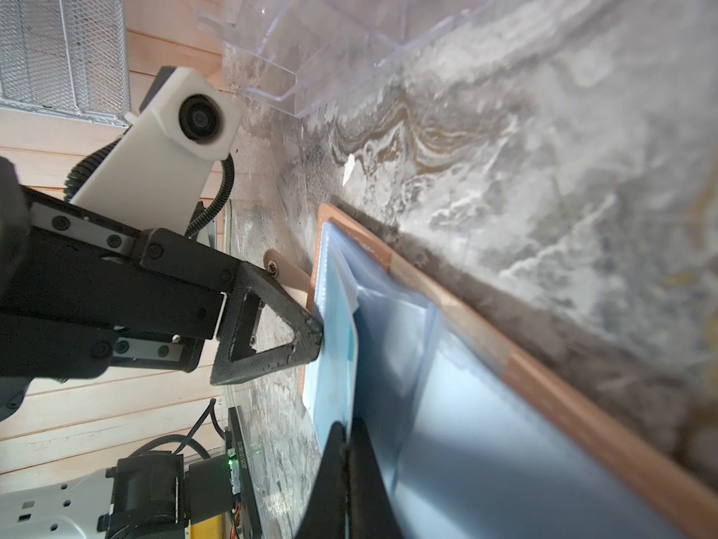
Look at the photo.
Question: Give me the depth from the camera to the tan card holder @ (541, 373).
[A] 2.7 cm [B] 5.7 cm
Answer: B

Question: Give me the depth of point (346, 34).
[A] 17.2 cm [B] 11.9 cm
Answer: B

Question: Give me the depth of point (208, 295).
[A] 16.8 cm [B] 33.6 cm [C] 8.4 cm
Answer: A

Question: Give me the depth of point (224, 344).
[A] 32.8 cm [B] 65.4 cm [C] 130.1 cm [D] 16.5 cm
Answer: D

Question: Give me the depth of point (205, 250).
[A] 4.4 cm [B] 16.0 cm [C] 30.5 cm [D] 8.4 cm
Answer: B

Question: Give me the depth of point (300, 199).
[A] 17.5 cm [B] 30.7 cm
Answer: A

